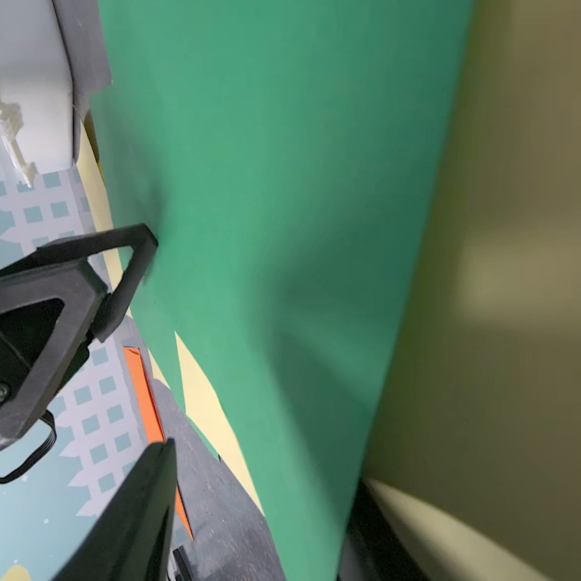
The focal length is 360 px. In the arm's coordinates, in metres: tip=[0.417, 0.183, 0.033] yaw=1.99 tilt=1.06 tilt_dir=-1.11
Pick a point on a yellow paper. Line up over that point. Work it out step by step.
Yellow paper: at (566, 288)
Spot straight below the gripper: (304, 436)
Gap right in the picture ≈ 0.038 m
Gap up in the picture ≈ 0.068 m
Picture right, in the arm's axes = (cos(yaw), sin(yaw)) = (cos(1.99), sin(1.99)) = (-0.407, 0.913)
Picture up, in the arm's axes = (-sin(yaw), cos(yaw)) = (-0.913, -0.407)
Move = gap right × picture right + gap up × picture up = 0.038 × (-0.407, 0.913) + 0.068 × (-0.913, -0.407) = (-0.078, 0.007) m
Target = tip + move = (0.417, 0.183) + (-0.078, 0.007) = (0.339, 0.190) m
Distance to move = √((-0.078)² + 0.007²) = 0.078 m
Lined up before the move (within 0.02 m)? 0.078 ≥ 0.02, so no
